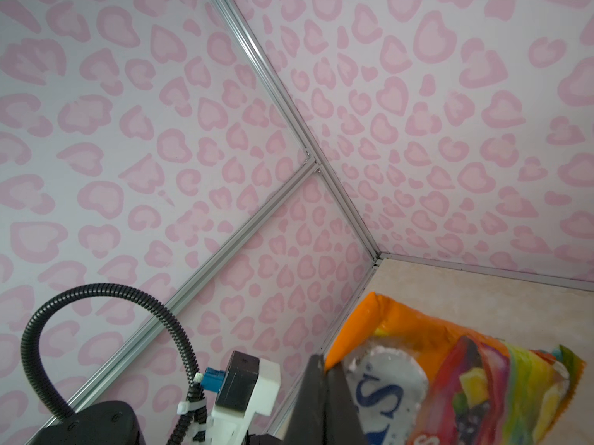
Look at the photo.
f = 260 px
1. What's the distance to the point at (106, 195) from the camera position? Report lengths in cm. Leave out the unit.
55.6
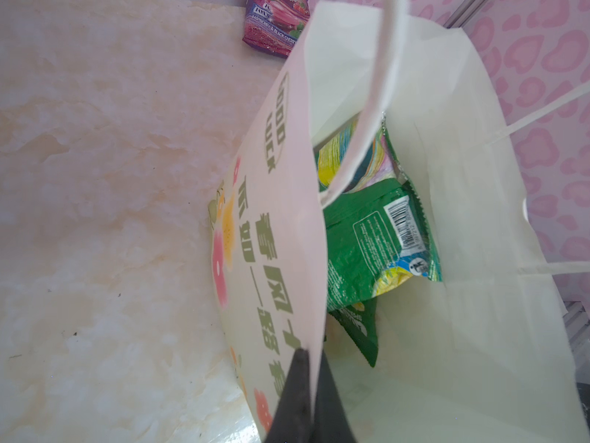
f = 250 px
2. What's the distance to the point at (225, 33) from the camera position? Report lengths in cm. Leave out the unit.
41.0
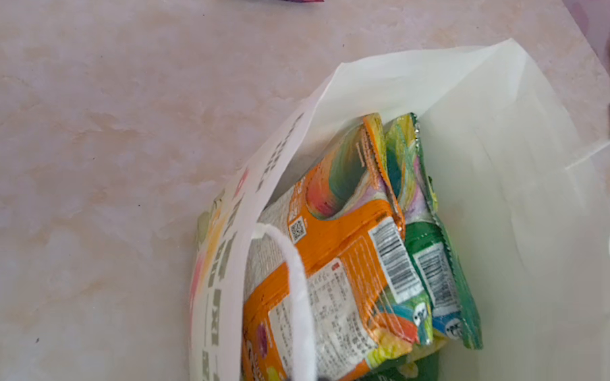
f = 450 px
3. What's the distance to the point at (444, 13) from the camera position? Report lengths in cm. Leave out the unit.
63.0
